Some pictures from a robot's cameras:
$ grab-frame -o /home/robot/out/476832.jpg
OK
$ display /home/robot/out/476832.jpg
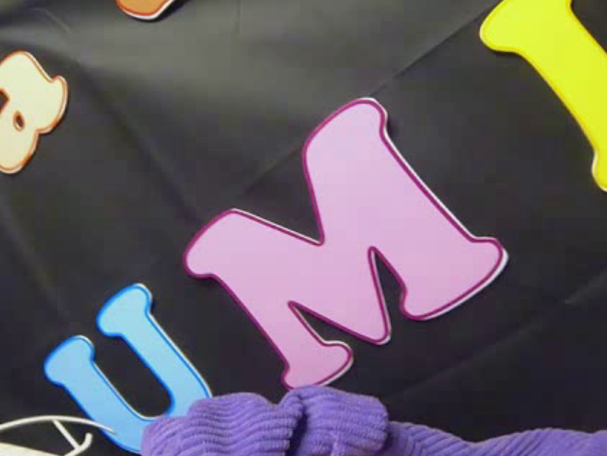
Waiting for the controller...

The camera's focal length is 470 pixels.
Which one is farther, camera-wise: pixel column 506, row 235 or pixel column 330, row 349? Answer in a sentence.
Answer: It would be pixel column 330, row 349.
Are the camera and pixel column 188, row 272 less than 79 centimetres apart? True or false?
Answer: True
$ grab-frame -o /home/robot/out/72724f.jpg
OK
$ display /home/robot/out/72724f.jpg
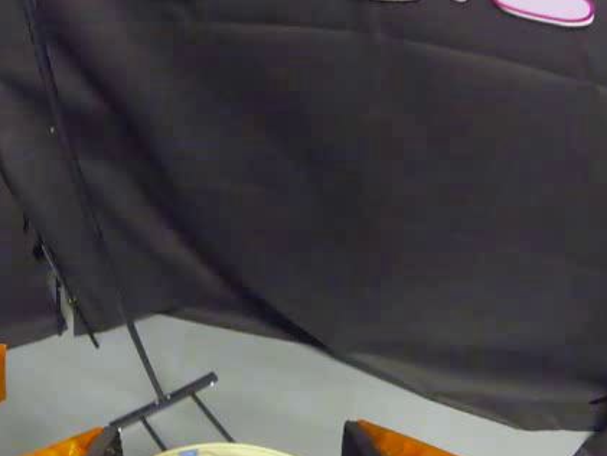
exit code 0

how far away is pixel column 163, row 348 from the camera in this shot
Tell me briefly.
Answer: 103.7 centimetres, roughly.
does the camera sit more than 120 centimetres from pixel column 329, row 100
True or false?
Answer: False
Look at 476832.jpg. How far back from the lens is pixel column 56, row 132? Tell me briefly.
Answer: Roughly 64.3 centimetres.
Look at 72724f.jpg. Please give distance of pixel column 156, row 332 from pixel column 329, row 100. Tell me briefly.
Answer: About 76.0 centimetres apart.
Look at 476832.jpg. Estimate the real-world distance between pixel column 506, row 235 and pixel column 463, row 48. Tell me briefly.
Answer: Best guess: 23.5 centimetres.
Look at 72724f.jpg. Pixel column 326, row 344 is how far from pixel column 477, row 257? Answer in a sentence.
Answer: That's roughly 43.0 centimetres.
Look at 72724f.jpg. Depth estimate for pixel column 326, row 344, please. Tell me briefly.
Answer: Close to 101.1 centimetres.
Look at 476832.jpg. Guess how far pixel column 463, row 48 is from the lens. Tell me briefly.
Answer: 46.3 centimetres from the camera.
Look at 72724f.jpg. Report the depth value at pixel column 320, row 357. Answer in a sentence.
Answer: The depth is 109.5 centimetres.
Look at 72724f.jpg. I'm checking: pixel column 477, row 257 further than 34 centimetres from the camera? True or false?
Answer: True
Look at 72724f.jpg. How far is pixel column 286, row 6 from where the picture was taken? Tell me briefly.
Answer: Roughly 57.8 centimetres.
